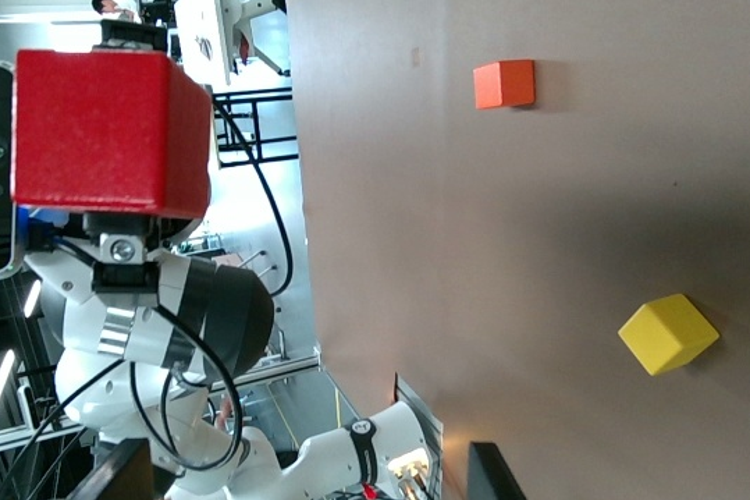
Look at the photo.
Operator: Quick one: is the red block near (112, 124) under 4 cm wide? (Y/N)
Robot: N
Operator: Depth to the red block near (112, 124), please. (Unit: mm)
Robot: 170 mm, roughly.
